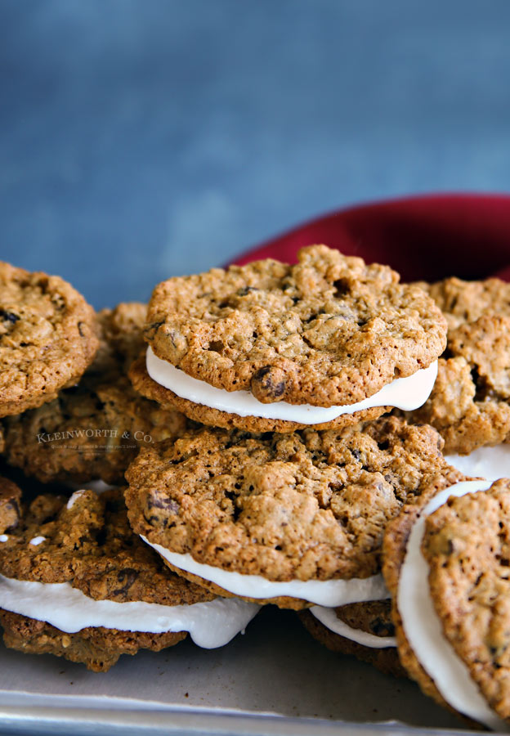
- what depth is the spot at column 229, row 321 at
Report lengths in inches. Number only.
= 10.1
- Please tell me the depth of the sandwich cookie at column 283, row 508 as seen from the camera. Report lengths in inches. Number only.
= 9.4
- depth from camera for the spot at column 392, row 391
Report lengths in inches. Number only.
= 9.9
- Checking: how far is the spot at column 322, row 532 from my camera right now? Report lengths in inches. Number only.
= 9.3
- Distance of the spot at column 357, row 390 from the lens? Report lengths in inches. Number only.
= 9.4
